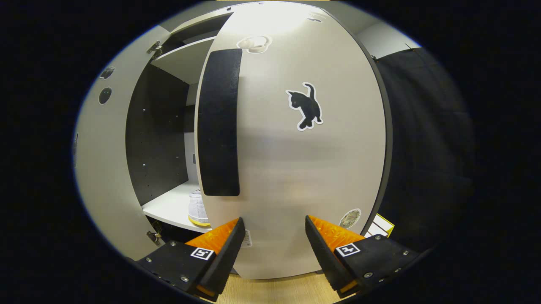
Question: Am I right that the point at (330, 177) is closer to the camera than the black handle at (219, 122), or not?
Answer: No.

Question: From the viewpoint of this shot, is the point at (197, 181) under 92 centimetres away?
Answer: Yes.

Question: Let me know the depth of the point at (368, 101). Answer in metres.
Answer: ~0.128 metres.

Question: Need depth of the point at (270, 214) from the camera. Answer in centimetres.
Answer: ~13.8 centimetres.

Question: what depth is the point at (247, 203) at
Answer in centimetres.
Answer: ~13.4 centimetres.

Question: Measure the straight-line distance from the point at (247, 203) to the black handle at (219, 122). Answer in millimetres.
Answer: ~96 millimetres.

